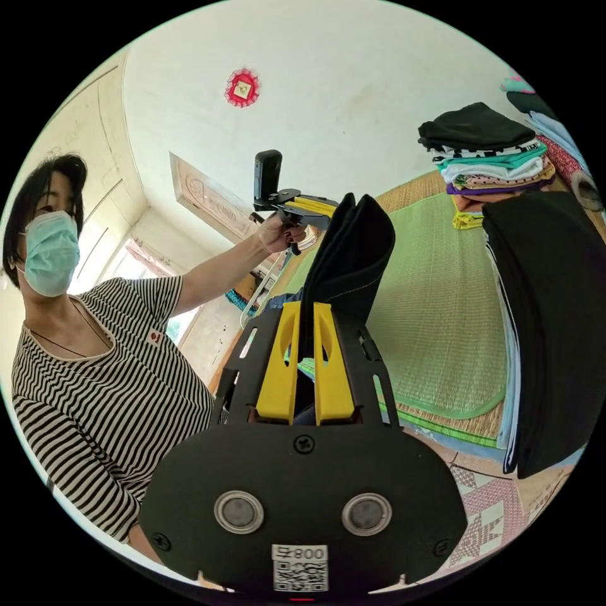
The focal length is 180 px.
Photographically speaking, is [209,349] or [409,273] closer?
[409,273]

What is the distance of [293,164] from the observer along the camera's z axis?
106.6cm

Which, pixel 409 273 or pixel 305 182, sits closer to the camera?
pixel 409 273

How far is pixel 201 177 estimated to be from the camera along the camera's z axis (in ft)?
5.390

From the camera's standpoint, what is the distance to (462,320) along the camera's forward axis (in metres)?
0.315

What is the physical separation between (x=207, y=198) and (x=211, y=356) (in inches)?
134.60

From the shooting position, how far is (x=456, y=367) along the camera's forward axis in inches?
10.98

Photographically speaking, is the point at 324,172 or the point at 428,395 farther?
the point at 324,172

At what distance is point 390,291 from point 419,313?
0.486ft

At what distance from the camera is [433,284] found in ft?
1.390

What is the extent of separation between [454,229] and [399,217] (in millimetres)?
343

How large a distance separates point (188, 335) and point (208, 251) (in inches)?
80.12

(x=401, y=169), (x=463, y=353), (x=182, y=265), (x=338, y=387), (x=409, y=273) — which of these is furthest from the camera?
(x=182, y=265)

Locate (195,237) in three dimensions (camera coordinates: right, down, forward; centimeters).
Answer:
(-258.1, -164.3, 345.7)

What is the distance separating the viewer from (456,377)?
270 millimetres

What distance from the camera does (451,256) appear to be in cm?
41.1

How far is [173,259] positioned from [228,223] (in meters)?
2.001

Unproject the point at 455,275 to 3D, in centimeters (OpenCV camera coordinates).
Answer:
(39.3, -8.9, 37.8)

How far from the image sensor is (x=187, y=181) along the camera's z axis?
6.005 ft

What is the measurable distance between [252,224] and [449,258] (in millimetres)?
2417

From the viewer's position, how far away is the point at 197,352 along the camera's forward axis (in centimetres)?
375.8

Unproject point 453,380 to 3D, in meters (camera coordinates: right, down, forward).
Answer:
(0.291, 0.144, 0.271)

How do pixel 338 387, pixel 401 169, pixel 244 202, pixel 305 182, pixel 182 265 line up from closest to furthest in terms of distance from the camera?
pixel 338 387
pixel 401 169
pixel 305 182
pixel 244 202
pixel 182 265
